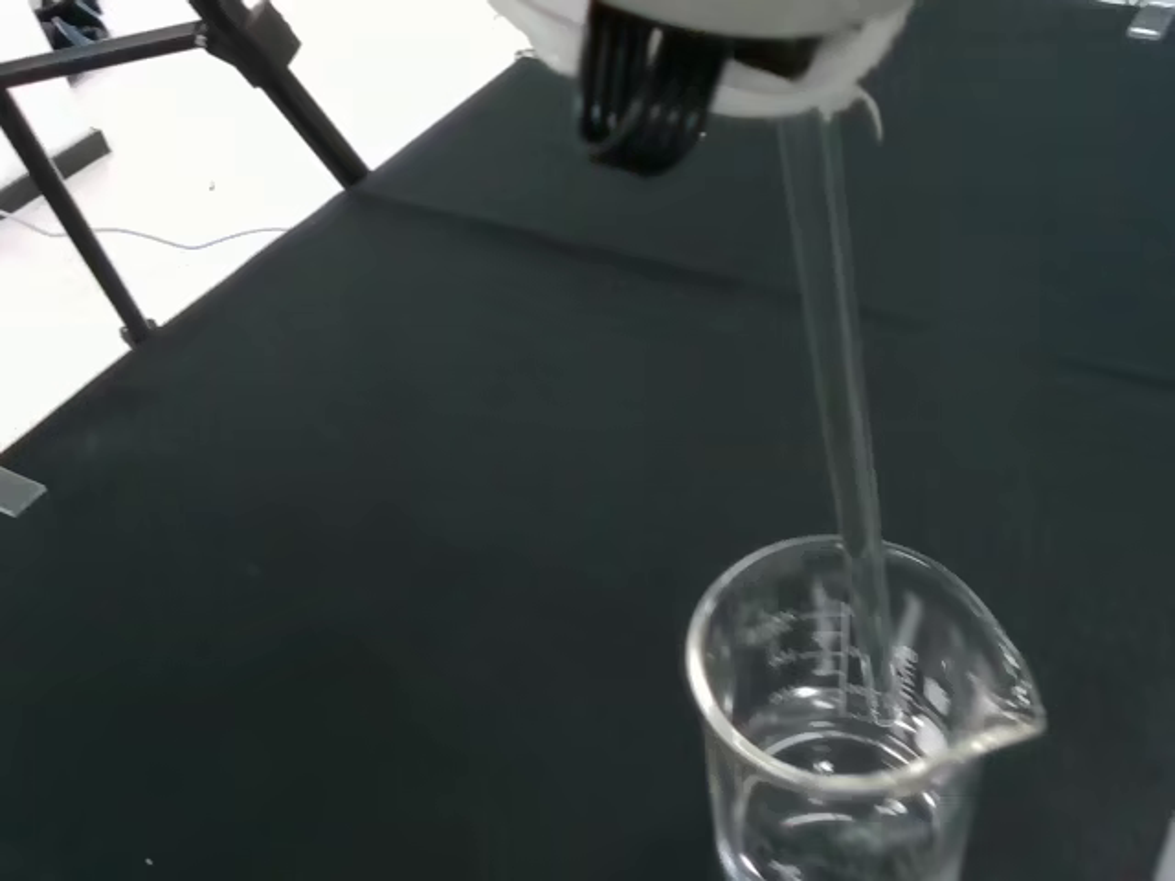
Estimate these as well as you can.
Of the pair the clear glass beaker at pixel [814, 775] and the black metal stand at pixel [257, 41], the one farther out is the black metal stand.
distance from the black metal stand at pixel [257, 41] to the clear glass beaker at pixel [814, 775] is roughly 51.3 centimetres
